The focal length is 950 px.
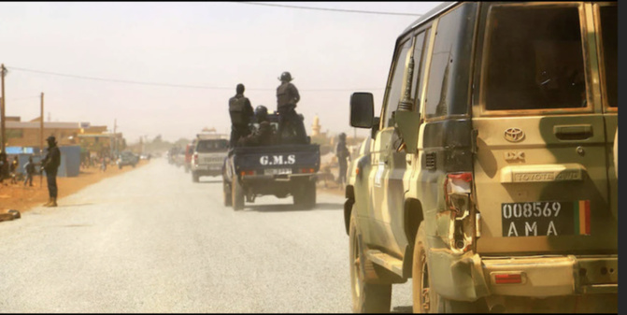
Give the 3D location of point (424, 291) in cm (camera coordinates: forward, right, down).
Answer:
(571, 67, 80)

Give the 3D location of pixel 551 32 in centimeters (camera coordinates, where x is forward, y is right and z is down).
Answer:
(547, 137, -72)

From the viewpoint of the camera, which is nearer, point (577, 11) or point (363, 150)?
point (577, 11)

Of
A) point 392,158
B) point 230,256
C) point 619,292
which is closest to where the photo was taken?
point 619,292

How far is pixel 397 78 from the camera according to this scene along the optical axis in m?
7.31

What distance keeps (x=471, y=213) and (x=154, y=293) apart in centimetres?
463

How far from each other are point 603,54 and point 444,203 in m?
1.28

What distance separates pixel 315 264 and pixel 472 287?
20.9 feet

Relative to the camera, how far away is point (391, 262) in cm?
666

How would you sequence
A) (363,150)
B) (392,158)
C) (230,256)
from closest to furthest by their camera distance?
(392,158) < (363,150) < (230,256)

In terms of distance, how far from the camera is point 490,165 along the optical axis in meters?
5.14

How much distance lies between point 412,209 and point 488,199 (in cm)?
100

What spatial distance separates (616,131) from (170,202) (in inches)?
852

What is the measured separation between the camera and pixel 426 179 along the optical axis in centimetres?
547

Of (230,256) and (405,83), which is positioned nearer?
(405,83)

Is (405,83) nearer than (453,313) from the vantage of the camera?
No

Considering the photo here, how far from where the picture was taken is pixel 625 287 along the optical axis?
493cm

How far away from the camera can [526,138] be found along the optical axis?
17.0 ft

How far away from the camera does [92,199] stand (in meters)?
29.0

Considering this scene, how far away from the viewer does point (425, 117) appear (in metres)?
5.84

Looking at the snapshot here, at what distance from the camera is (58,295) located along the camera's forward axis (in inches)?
344

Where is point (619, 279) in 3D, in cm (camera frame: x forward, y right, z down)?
(504, 162, 65)

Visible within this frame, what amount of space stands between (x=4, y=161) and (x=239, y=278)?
12.2m
